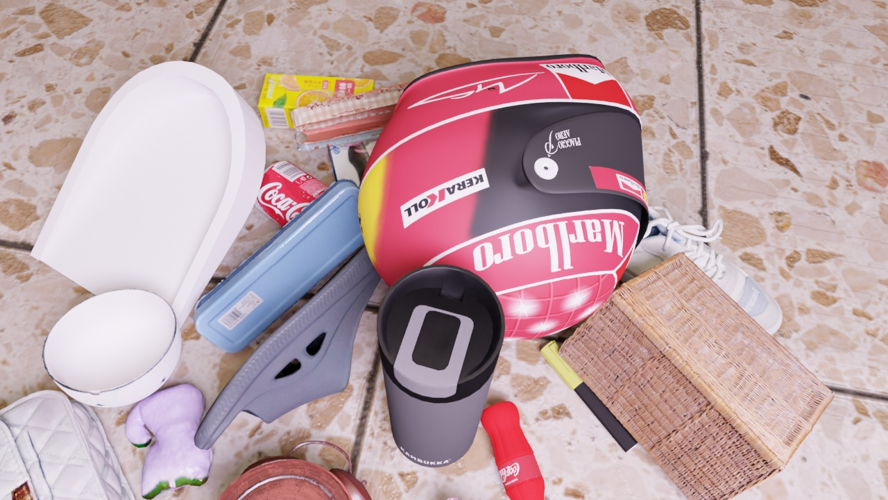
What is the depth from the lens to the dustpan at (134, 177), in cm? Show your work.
Edges: (209, 68), (95, 295)
Physical size across the view ≈ 26.2 cm
Size in pixels = √((209 - 95)² + (295 - 68)²) = 254 px
Focal length ≈ 640 px
Distance = focal length · physical size / size in pixels = 640 · 26.2 / 254 = 66.0 cm
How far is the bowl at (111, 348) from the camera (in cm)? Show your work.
Edges: (43, 348), (180, 348)
Physical size across the view ≈ 12.8 cm
Size in pixels = 180 - 43 = 137 px
Distance = focal length · physical size / size in pixels = 640 · 12.8 / 137 = 59.8 cm
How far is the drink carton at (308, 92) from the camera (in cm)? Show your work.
Edges: (263, 82), (374, 88)
Physical size across the view ≈ 13.7 cm
Size in pixels = √((374 - 263)² + (88 - 82)²) = 111 px
Distance = focal length · physical size / size in pixels = 640 · 13.7 / 111 = 79.0 cm
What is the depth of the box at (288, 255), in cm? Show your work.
Edges: (198, 332), (359, 191)
Physical size across the view ≈ 21.4 cm
Size in pixels = √((359 - 198)² + (332 - 191)²) = 214 px
Distance = focal length · physical size / size in pixels = 640 · 21.4 / 214 = 64.0 cm
